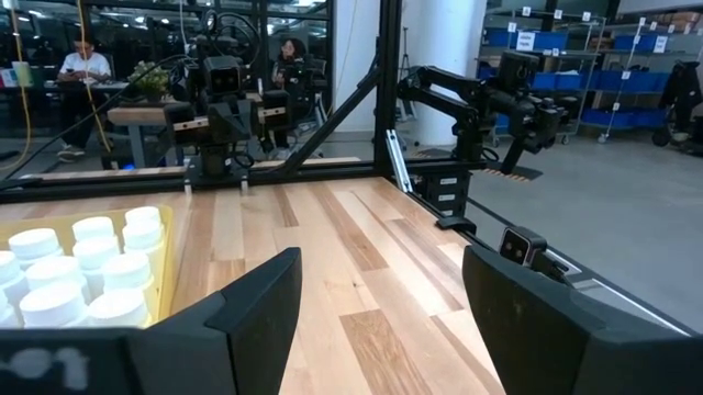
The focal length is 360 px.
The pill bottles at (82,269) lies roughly 34.1 centimetres from the fingertips.
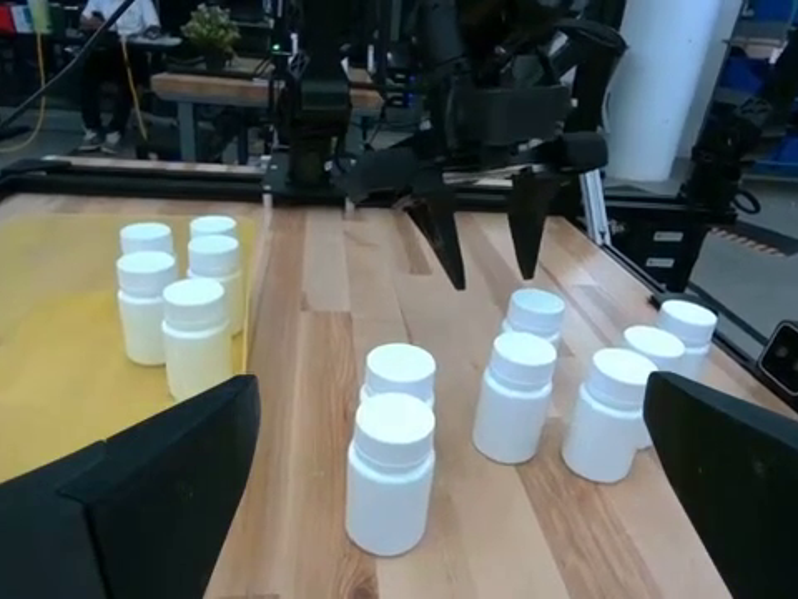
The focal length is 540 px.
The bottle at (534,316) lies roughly 25.0 centimetres from the fingertips.
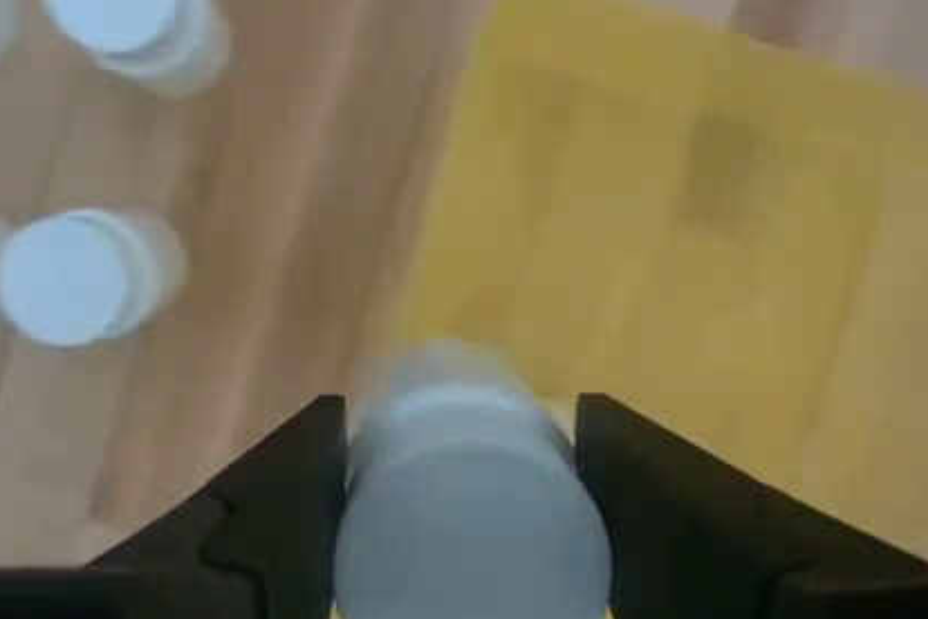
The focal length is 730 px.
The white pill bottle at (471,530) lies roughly 2.4 centimetres from the fingertips.
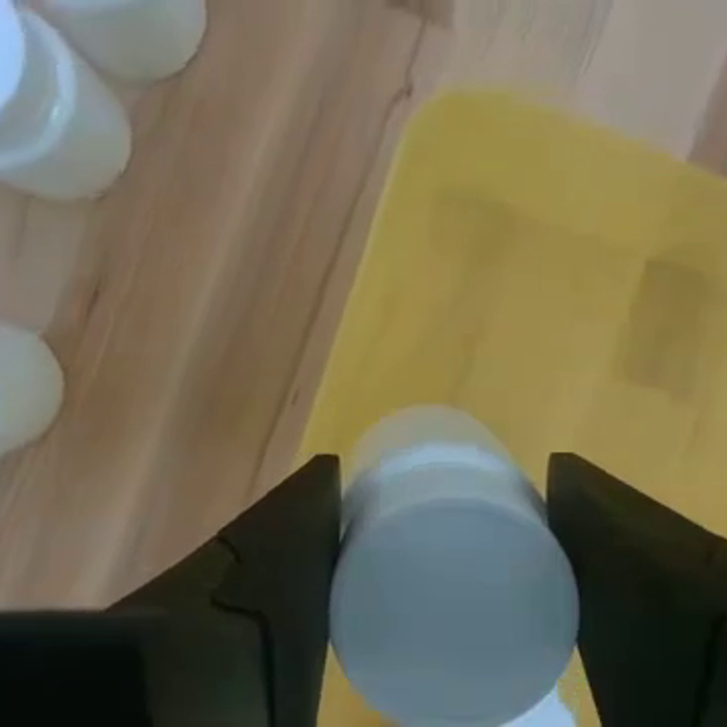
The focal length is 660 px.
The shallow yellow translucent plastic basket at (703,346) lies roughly 15.9 centimetres from the fingertips.
